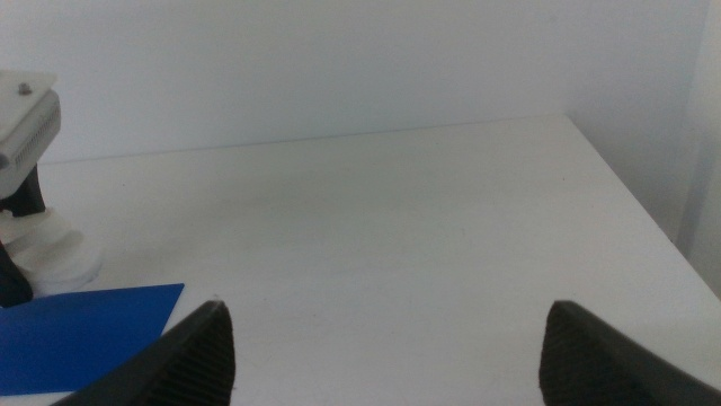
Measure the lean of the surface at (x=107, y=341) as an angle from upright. 89°.
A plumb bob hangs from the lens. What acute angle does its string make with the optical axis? 60°.
